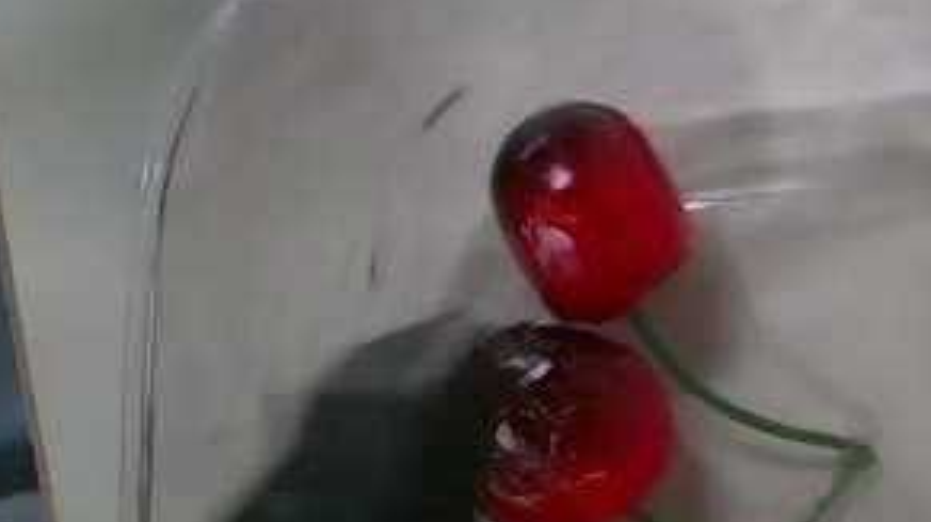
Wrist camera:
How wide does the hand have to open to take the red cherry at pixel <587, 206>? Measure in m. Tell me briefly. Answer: My estimate is 0.024 m.
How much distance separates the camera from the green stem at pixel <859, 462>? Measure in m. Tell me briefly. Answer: Roughly 0.190 m.
